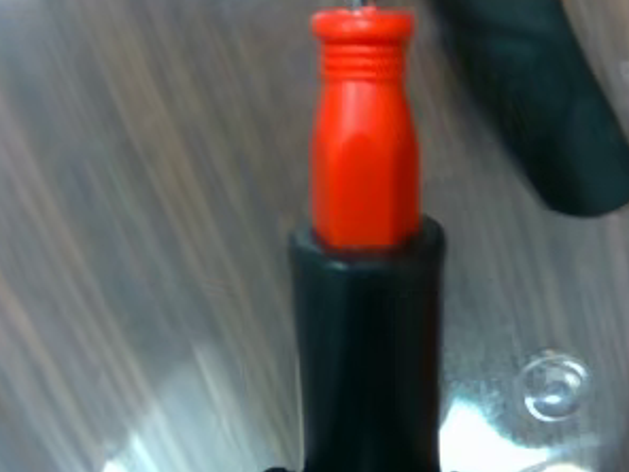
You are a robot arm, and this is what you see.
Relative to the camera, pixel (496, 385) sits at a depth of 10.7 cm.
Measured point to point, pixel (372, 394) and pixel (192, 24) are 5.3 cm apart.
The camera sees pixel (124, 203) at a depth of 10.0 cm.
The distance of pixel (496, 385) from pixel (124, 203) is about 6.3 cm.
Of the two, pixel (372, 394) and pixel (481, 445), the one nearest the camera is pixel (372, 394).
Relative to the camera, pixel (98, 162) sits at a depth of 9.8 cm.
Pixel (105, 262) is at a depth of 10.3 cm.
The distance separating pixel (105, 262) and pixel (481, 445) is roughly 6.5 cm.
